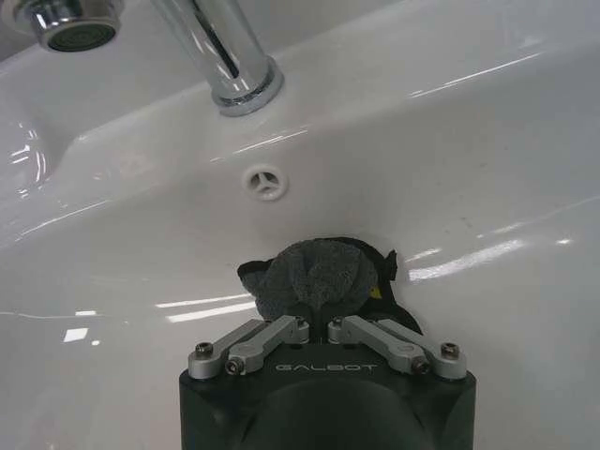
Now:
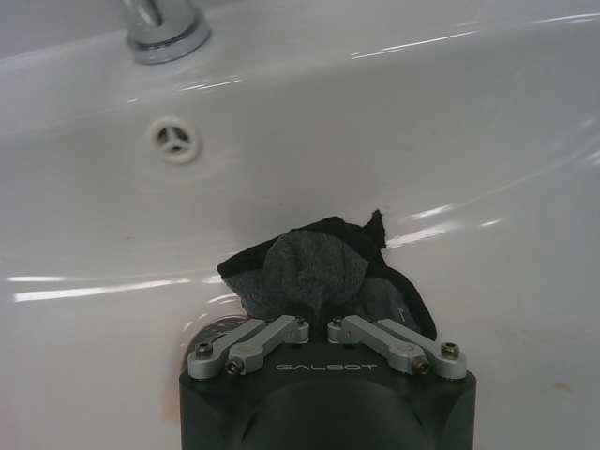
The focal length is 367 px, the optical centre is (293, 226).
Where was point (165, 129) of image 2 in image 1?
[257, 174]
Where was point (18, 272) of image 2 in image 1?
[143, 300]
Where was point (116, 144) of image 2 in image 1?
[216, 191]
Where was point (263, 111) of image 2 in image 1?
[341, 149]
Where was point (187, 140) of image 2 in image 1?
[276, 182]
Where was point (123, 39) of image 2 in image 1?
[206, 93]
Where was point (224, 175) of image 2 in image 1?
[308, 206]
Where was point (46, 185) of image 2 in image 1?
[160, 228]
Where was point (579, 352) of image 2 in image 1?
out of view
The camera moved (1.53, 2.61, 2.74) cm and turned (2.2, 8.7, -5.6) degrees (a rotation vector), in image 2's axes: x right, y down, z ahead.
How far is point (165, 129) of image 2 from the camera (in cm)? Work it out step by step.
Match in image 1: (257, 174)
Lens distortion: small
Without the rotation = (257, 174) rotated by (-2.2, -8.7, 5.6) degrees = (205, 181)
Shift in y = 181 − 129 = 52 px
Pixels from centre = 181 − 226 = -45 px
Depth = (focal length × move down − pixels from centre × move ahead) / shift = (367 × 2.61 − (-45) × 2.74) / 52 = (957.87 − (-123.3)) / 52 = 1081.17 / 52 = 20.8 cm
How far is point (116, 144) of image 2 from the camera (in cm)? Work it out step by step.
Match in image 1: (216, 191)
Lens distortion: small
Without the rotation = (216, 191) rotated by (-2.2, -8.7, 5.6) degrees = (159, 194)
Shift in y = 194 − 144 = 50 px
Pixels from centre = 194 − 226 = -32 px
Depth = (focal length × move down − pixels from centre × move ahead) / shift = (367 × 2.61 − (-32) × 2.74) / 50 = (957.87 − (-87.68)) / 50 = 1045.55 / 50 = 20.9 cm
